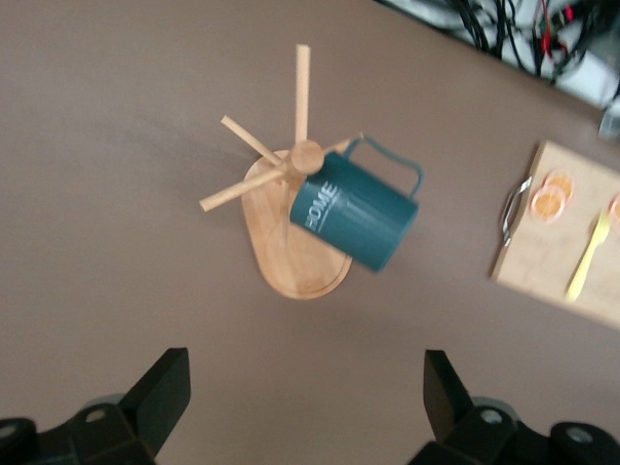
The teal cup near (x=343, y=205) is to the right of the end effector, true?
Yep.
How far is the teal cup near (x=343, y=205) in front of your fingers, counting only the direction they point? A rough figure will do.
0.18 meters.
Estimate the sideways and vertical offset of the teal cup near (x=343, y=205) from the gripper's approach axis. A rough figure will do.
0.02 meters to the right and 0.06 meters up.
